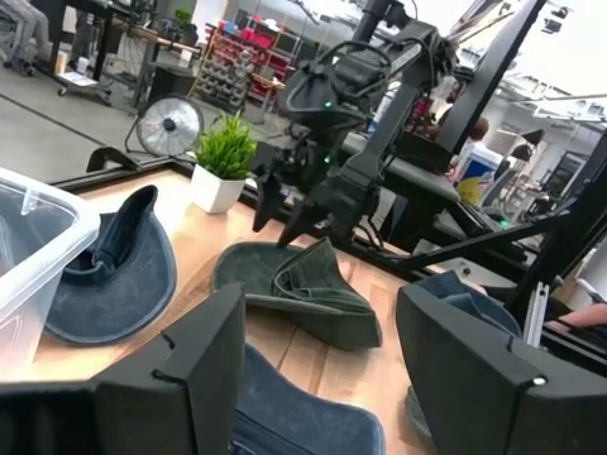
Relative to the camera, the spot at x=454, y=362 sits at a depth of 7.8cm.
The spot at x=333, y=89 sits 47.6cm from the camera.
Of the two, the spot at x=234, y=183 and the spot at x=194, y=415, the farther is the spot at x=234, y=183.
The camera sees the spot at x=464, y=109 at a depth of 120.6cm.
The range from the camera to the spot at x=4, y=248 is 24.9cm.
